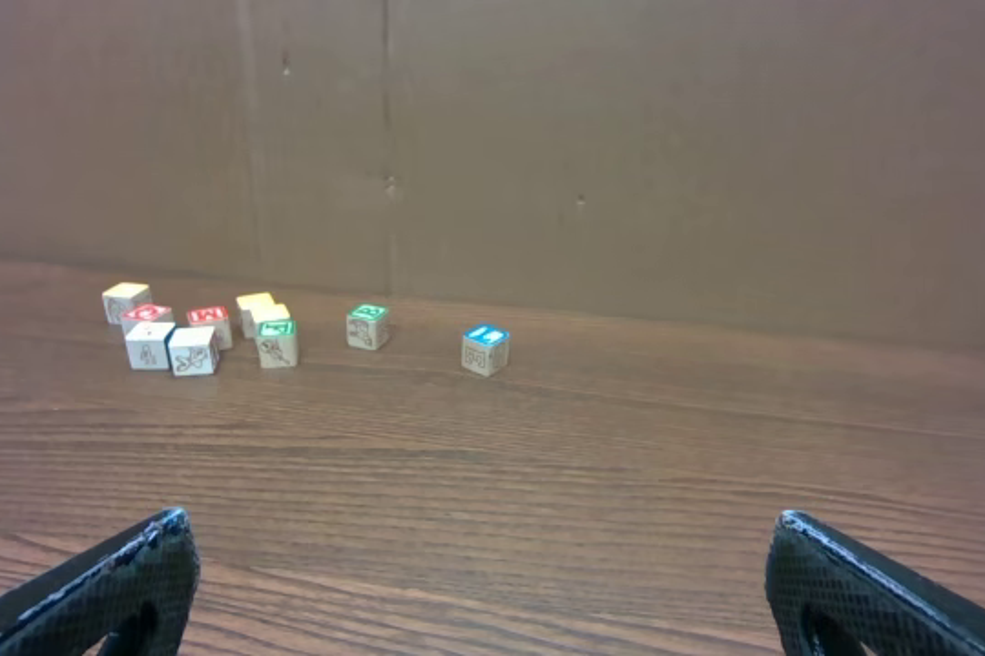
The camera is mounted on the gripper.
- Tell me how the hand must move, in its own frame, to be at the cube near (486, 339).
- right 0.2 in, then down 5.7 in, then forward 14.6 in
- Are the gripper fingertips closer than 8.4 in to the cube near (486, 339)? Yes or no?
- no
